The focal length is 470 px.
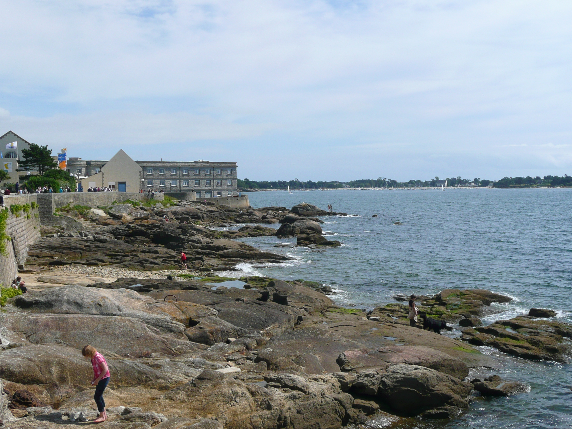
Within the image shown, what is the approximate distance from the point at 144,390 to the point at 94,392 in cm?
117

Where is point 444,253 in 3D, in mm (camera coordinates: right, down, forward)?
(15388, 3739, 45681)

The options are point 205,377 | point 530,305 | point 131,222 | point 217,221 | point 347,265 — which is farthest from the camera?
point 217,221

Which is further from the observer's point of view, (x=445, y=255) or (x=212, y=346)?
(x=445, y=255)

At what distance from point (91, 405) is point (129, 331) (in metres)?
4.52

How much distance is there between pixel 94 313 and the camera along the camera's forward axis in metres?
16.5

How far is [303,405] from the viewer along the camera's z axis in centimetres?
1183

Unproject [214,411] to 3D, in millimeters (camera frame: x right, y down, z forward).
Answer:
(-1669, 4597, 11015)

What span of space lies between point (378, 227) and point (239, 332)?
5628 cm

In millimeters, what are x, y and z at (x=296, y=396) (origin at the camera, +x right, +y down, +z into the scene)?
(274, 4624, 11982)

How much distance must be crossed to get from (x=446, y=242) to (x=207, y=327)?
4251cm

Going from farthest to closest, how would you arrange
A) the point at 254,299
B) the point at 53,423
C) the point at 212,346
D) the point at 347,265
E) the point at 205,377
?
the point at 347,265
the point at 254,299
the point at 212,346
the point at 205,377
the point at 53,423

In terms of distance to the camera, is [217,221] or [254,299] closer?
[254,299]

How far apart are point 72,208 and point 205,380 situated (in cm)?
4246

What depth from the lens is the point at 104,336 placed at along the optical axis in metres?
14.8

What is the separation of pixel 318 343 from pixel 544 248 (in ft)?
133

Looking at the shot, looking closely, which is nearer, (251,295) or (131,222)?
(251,295)

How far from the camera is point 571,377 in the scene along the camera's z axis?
54.8ft

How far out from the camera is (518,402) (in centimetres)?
1465

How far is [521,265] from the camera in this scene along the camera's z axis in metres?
38.4

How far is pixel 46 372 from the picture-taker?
1190 cm

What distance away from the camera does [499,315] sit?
79.5 feet

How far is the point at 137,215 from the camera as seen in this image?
62150 mm
